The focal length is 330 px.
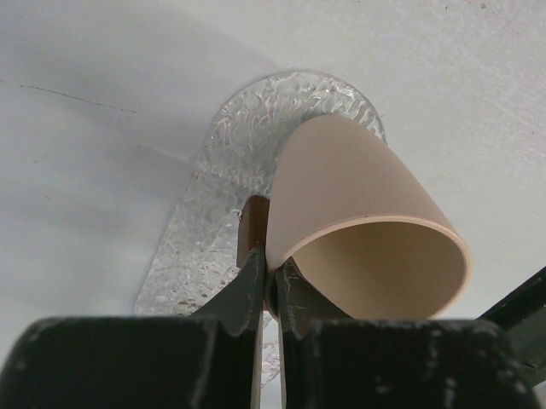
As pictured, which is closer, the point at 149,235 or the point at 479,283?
the point at 149,235

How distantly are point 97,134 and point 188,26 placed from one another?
0.09m

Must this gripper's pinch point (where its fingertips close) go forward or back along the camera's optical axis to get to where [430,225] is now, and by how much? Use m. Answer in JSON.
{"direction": "back", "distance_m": 0.042}

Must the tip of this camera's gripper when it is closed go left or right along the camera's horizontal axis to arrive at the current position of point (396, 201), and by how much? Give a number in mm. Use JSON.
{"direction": "right", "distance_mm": 43}

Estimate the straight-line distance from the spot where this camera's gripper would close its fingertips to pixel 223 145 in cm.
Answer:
8.8

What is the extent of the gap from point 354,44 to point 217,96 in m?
0.08

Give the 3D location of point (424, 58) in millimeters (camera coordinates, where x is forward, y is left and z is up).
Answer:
(184, -83, 83)

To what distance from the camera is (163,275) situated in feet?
0.90

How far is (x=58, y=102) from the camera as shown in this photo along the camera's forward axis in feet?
0.63

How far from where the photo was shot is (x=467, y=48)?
18.2cm

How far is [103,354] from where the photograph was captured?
0.03m

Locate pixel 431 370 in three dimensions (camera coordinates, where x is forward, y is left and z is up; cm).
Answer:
(3.1, -1.5, -1.6)

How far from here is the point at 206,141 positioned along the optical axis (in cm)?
20.8

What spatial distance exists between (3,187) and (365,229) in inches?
9.36

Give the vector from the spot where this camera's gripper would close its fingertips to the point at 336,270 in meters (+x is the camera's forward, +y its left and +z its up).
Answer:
(0.030, -0.034, -0.016)

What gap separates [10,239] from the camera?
0.25 metres

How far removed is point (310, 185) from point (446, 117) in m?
0.13

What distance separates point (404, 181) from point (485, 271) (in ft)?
0.70

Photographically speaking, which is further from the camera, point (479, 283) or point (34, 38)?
point (479, 283)

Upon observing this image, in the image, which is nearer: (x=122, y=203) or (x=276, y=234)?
(x=276, y=234)

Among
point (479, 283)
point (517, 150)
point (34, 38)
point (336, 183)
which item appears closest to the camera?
point (336, 183)

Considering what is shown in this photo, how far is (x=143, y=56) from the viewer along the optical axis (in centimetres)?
17.9

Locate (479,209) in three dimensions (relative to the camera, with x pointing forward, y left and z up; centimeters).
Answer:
(24.8, -15.3, -0.2)

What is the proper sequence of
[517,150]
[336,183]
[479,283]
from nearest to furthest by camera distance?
[336,183]
[517,150]
[479,283]

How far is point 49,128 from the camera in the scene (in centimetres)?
20.0

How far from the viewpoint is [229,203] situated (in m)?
0.23

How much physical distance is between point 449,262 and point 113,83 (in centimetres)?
19.2
